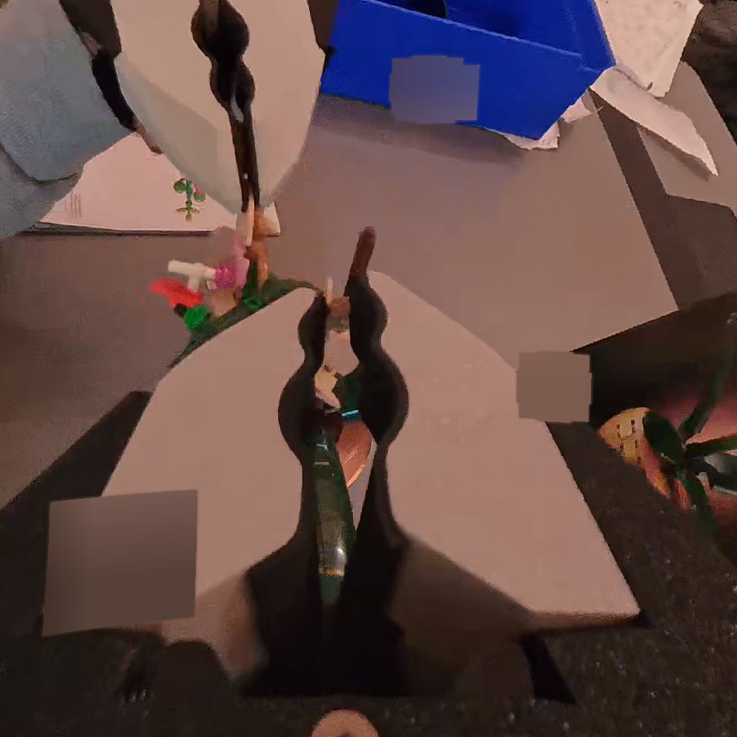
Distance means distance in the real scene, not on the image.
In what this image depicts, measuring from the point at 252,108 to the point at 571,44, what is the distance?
1.731ft

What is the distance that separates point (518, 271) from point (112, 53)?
0.398 m

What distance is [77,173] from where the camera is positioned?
319 millimetres

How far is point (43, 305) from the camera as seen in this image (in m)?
0.360

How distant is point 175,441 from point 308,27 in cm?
15.1

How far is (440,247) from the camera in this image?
0.491 m

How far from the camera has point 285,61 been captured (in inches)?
6.71

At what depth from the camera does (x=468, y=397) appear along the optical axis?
0.093m

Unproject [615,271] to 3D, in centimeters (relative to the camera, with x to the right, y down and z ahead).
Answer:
(22.2, -9.1, 54.5)

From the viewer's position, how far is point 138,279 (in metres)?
0.390

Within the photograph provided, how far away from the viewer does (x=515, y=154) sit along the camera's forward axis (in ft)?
1.909

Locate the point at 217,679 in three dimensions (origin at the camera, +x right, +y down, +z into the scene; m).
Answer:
(-0.015, 0.029, 0.058)

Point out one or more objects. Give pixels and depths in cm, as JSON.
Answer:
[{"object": "pink flower", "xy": [230, 272], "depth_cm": 16.0}, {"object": "booklet", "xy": [130, 196], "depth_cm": 41.4}, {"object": "grey table", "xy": [445, 212], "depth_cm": 51.3}]

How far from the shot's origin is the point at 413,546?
0.072 m
